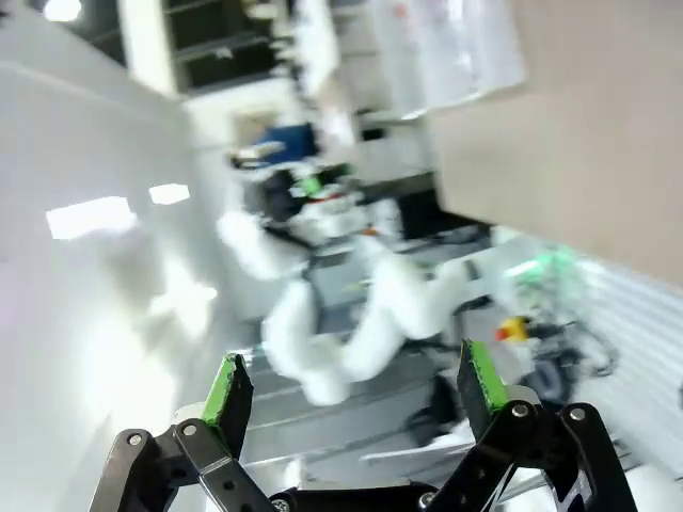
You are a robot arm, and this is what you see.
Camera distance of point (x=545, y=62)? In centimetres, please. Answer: Roughly 48.4 cm.
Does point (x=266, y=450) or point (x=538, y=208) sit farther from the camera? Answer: Point (x=266, y=450), by depth.
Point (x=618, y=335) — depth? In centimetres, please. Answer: It's 64.9 cm away.
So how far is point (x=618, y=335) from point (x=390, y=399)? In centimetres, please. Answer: My estimate is 386.6 cm.
